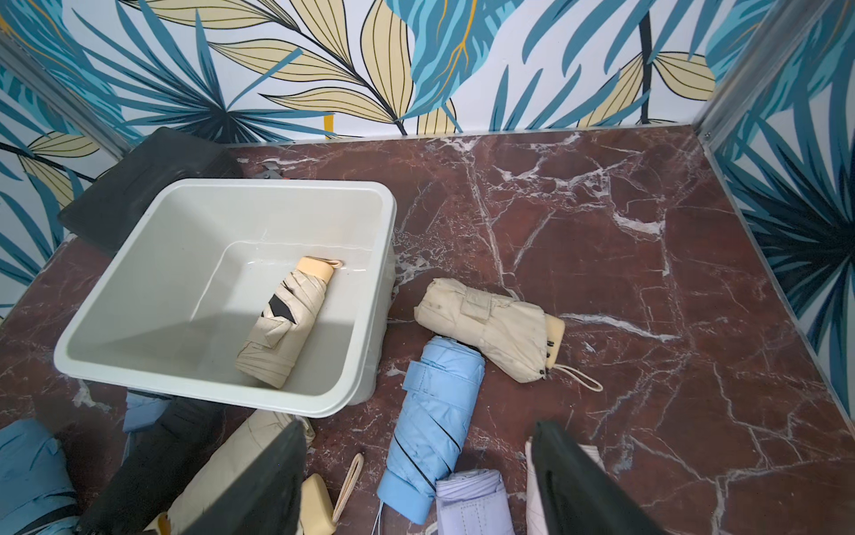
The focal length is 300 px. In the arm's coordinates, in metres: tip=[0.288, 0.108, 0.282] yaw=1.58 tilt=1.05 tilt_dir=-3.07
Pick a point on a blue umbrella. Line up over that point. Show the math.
Blue umbrella: at (443, 380)
Spot straight below the gripper: (449, 462)
Error right in the picture: about -0.002 m
Error up in the picture: about 0.069 m
Picture right, in the arm's axes = (cos(yaw), sin(yaw)) = (cos(1.58), sin(1.58)) = (-0.009, 1.000)
Picture up, in the arm's axes = (-sin(yaw), cos(yaw)) = (-1.000, -0.009)
Move = error right * picture right + error up * picture up = -0.002 * (-0.009, 1.000) + 0.069 * (-1.000, -0.009) = (-0.069, -0.003) m
Goal = tip + move = (0.288, 0.108) + (-0.069, -0.003) = (0.219, 0.105) m
Distance to move = sqrt((-0.069)^2 + (-0.003)^2) = 0.069 m
Lined up to begin with (within 0.02 m)? 0.069 >= 0.02, so no
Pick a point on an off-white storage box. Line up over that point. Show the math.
Off-white storage box: at (156, 333)
Spot straight below the gripper: (449, 462)
Error right in the picture: about -0.334 m
Error up in the picture: about 0.116 m
Picture right, in the arm's axes = (cos(yaw), sin(yaw)) = (cos(1.58), sin(1.58)) = (-0.009, 1.000)
Picture up, in the arm's axes = (-sin(yaw), cos(yaw)) = (-1.000, -0.009)
Move = error right * picture right + error up * picture up = -0.334 * (-0.009, 1.000) + 0.116 * (-1.000, -0.009) = (-0.113, -0.335) m
Goal = tip + move = (0.288, 0.108) + (-0.113, -0.335) = (0.175, -0.227) m
Distance to move = sqrt((-0.113)^2 + (-0.335)^2) = 0.354 m
Lined up to begin with (within 0.02 m)? 0.354 >= 0.02, so no
